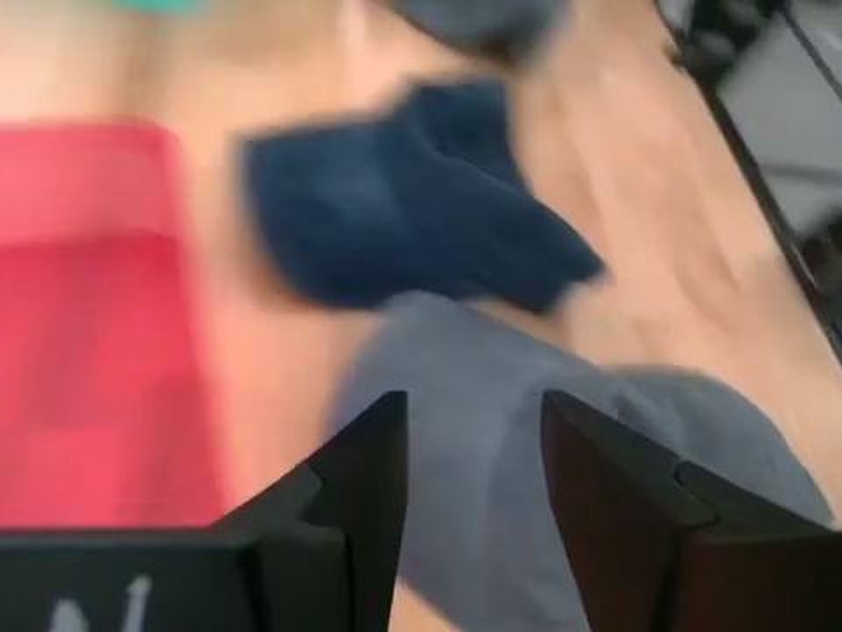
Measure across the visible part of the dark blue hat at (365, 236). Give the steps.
True size ~ 13.9 cm
Opposite edges: (274, 266), (519, 186)
Size in the image = sqrt((519 - 274)**2 + (266 - 186)**2) = 258 px
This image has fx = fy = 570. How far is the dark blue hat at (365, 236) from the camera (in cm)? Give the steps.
Depth = focal length * true size / size in the image = 570 * 13.9 / 258 = 30.7 cm
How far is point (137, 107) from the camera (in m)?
0.356
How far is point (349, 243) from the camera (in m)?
0.300
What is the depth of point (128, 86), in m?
0.364
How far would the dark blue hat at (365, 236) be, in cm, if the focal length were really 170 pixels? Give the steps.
Depth = focal length * true size / size in the image = 170 * 13.9 / 258 = 9.2 cm
